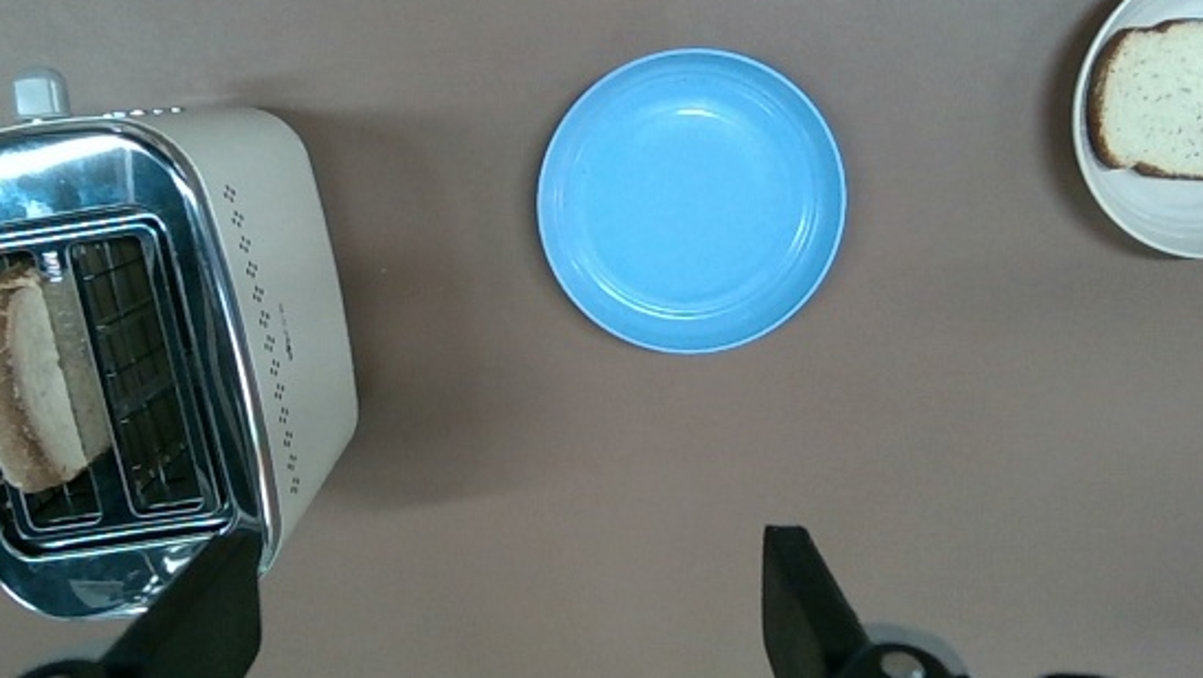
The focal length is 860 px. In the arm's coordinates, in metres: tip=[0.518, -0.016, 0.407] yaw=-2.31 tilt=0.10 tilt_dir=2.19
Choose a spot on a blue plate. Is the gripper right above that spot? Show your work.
Blue plate: at (691, 181)
Where the gripper would land: (566, 204)
Gap right in the image ≈ 0.082 m
Gap up in the image ≈ 0.012 m
Image right, in the arm's axes = (cos(yaw), sin(yaw)) = (cos(-2.31), sin(-2.31)) = (-0.674, -0.739)
Image up, in the arm's axes = (-sin(yaw), cos(yaw)) = (0.739, -0.674)
Move = gap right × image right + gap up × image up = 0.082 × (-0.674, -0.739) + 0.012 × (0.739, -0.674) = (-0.046, -0.069) m
Target = tip + move = (0.518, -0.016) + (-0.046, -0.069) = (0.472, -0.085) m
Distance to move = √((-0.046)² + (-0.069)²) = 0.083 m
Lined up (within 0.02 m)? 0.083 ≥ 0.02, so no
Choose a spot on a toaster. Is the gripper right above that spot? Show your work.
Toaster: at (179, 214)
Where the gripper would land: (566, 204)
Gap right in the image ≈ -0.175 m
Gap up in the image ≈ 0.027 m
Image right, in the arm's axes = (cos(yaw), sin(yaw)) = (cos(-2.31), sin(-2.31)) = (-0.674, -0.739)
Image up, in the arm's axes = (-sin(yaw), cos(yaw)) = (0.739, -0.674)
Move = gap right × image right + gap up × image up = -0.175 × (-0.674, -0.739) + 0.027 × (0.739, -0.674) = (0.138, 0.111) m
Target = tip + move = (0.518, -0.016) + (0.138, 0.111) = (0.656, 0.095) m
Distance to move = √(0.138² + 0.111²) = 0.177 m
Lined up (within 0.02 m)? 0.177 ≥ 0.02, so no
